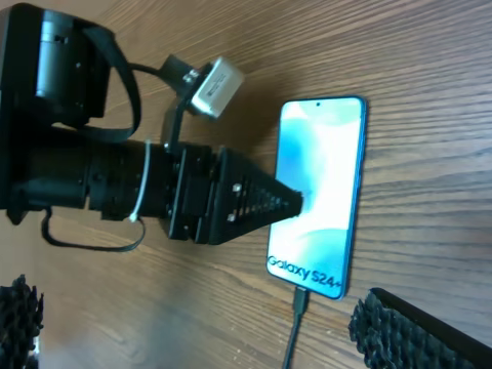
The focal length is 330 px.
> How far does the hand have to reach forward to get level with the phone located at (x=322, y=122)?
191 mm.
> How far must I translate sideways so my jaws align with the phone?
Right 92 mm.
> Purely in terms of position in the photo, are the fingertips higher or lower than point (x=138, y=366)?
Higher.
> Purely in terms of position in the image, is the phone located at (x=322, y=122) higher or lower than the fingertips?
Higher.
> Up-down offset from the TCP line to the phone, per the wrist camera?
Up 5 mm.
